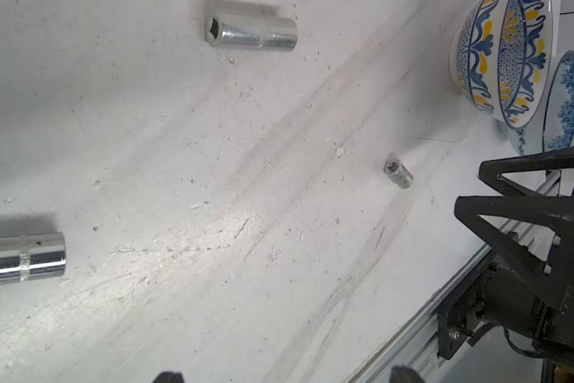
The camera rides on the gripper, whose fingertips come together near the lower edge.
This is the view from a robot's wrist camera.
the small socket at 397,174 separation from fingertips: 23.7 cm
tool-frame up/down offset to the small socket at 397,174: 4.9 cm down
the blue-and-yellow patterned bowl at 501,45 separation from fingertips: 28.9 cm
